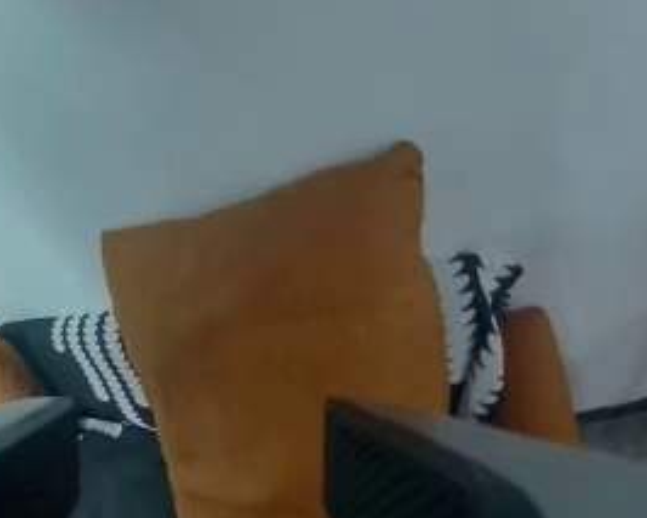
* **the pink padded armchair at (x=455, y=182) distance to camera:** not in view
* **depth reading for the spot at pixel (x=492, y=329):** 37.9 centimeters
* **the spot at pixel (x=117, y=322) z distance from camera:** 39.6 centimeters
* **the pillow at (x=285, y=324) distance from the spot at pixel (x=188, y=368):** 12.3 centimeters
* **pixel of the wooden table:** wooden table not visible
